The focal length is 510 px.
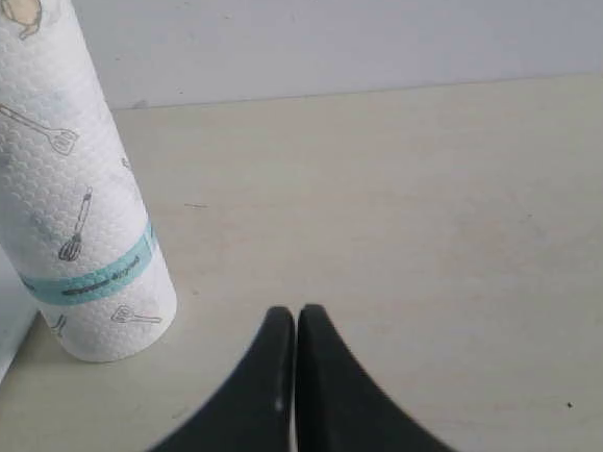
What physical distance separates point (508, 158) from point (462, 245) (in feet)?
0.46

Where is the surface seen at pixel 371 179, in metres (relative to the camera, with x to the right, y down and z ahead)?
(0.066, -0.044, 0.483)

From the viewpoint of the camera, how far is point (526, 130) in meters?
0.53

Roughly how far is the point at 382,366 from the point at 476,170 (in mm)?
241

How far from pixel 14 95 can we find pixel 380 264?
0.26 meters

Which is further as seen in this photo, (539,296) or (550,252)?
(550,252)

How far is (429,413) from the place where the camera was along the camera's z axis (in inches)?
11.44

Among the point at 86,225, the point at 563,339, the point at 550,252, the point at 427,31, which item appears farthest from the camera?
the point at 427,31

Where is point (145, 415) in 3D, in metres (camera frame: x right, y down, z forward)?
(-0.091, 0.110, 0.307)

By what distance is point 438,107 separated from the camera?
58.9 centimetres

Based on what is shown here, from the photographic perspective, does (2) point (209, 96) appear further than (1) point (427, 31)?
Yes

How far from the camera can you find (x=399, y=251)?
0.40 metres

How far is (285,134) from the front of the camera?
572 mm

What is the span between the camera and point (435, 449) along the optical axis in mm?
67

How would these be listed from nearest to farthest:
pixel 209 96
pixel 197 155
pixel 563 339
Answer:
1. pixel 563 339
2. pixel 197 155
3. pixel 209 96

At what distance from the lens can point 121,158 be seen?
289 mm

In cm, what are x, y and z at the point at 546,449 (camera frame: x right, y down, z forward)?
(12.5, 11.3, 26.9)

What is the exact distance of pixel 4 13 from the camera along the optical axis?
20.9 cm

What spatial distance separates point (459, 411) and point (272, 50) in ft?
1.54

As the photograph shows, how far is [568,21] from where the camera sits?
0.59m

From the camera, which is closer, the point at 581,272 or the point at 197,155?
the point at 581,272

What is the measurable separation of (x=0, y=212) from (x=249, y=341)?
16.5cm

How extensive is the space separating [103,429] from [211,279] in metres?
0.13
